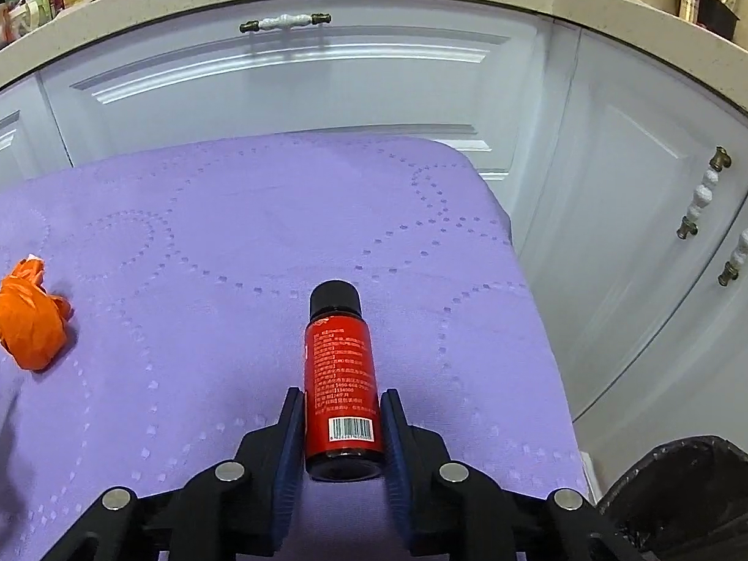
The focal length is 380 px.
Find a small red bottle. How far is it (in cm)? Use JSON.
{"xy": [341, 382], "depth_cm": 11.4}
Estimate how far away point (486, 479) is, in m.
0.074
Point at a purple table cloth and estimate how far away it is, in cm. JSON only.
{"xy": [220, 256], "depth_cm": 18.4}
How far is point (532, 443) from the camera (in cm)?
11.8
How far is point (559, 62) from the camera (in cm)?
43.7
